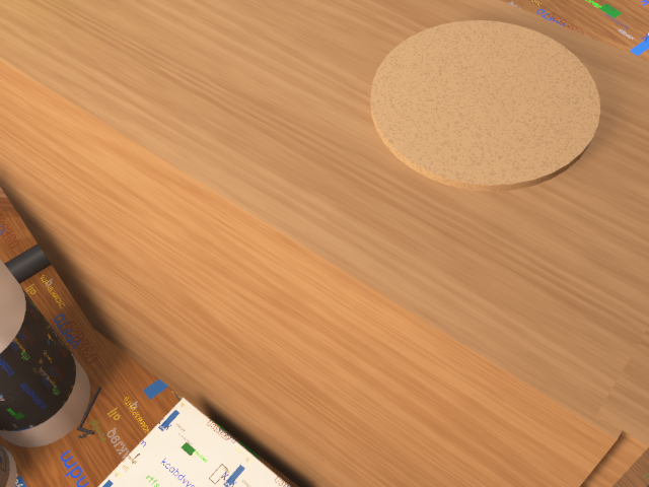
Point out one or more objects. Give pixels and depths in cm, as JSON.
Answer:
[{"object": "coaster", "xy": [485, 106], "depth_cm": 31.1}]

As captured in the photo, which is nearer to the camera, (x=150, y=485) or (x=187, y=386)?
(x=150, y=485)

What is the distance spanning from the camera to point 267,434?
1.843 ft

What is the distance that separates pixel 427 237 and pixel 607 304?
6.7 centimetres

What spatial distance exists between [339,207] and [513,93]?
9.0 cm

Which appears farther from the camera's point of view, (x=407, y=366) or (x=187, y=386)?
(x=187, y=386)

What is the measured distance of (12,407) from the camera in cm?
58.9

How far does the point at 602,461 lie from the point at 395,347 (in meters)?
0.083

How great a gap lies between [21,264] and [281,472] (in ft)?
1.071

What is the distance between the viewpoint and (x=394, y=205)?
11.44 inches

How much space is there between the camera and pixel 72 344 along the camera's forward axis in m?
0.712

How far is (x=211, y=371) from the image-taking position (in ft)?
1.741

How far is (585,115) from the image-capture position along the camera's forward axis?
0.306 meters

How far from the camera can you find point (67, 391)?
2.080 feet

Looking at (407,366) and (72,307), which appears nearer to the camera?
(407,366)

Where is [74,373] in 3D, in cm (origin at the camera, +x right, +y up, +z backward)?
(-21.3, -11.1, -64.6)

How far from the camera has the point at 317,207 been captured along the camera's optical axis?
29.2cm

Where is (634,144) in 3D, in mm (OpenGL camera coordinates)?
(123, 39, -301)
